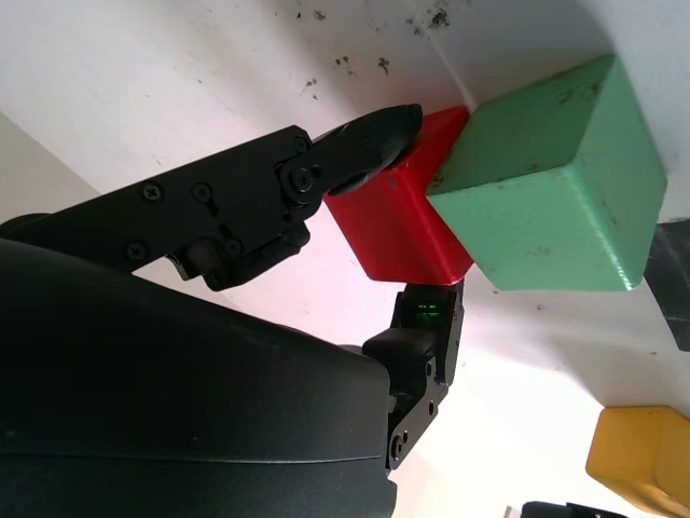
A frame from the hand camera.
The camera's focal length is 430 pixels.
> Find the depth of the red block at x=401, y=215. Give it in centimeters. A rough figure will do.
14 cm
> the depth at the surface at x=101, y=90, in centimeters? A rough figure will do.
30 cm
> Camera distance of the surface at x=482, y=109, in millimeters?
149 mm
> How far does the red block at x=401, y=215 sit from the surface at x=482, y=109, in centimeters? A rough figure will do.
5 cm
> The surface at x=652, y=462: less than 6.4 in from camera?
no
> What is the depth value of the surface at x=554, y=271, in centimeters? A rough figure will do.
13 cm
